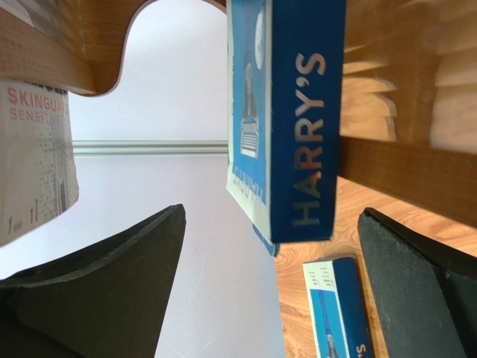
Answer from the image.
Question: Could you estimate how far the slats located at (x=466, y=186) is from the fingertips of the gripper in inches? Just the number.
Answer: 3.3

